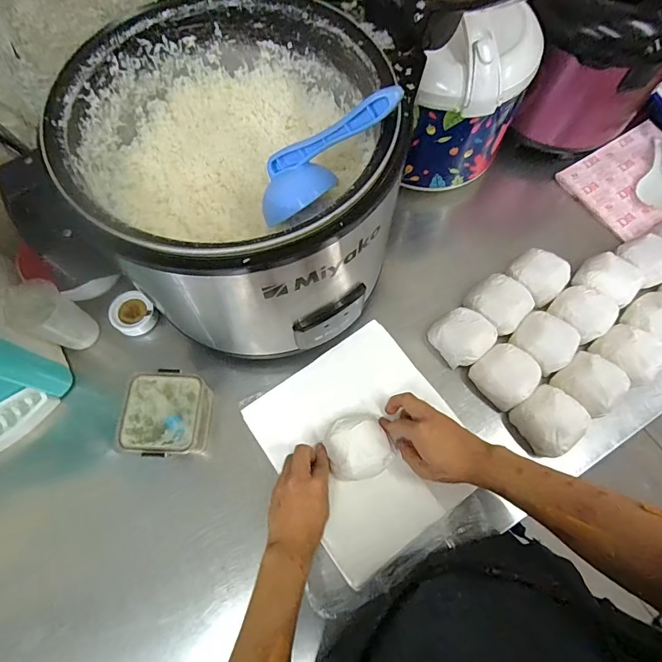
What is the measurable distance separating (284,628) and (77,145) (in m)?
0.532

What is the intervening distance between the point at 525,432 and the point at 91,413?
69.4 centimetres

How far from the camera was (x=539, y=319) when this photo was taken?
60.3cm

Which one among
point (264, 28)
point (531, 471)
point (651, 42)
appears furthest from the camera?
point (651, 42)

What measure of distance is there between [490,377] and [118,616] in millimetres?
587

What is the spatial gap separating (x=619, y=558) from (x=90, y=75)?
715 millimetres

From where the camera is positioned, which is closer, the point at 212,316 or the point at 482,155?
the point at 212,316

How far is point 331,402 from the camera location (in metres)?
0.615

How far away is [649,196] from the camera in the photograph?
72.1 cm

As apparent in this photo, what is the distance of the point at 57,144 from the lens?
39.2 cm

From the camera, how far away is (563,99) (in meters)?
0.685

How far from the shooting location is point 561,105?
27.32 inches

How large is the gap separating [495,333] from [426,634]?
1.274 feet

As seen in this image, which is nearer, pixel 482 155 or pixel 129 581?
pixel 129 581

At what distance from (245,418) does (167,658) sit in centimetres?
30.4

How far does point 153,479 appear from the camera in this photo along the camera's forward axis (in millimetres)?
578

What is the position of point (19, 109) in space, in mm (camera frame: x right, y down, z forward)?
(-398, -284, 518)

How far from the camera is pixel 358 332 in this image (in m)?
0.648

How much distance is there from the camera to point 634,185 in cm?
73.6

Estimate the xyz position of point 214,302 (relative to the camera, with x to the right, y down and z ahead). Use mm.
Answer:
(-149, -36, 516)

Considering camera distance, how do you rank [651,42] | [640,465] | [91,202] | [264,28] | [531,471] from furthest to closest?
[640,465]
[651,42]
[264,28]
[531,471]
[91,202]

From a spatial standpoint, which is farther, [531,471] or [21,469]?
[21,469]

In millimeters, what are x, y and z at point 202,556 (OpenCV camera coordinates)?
(-175, 307, 552)
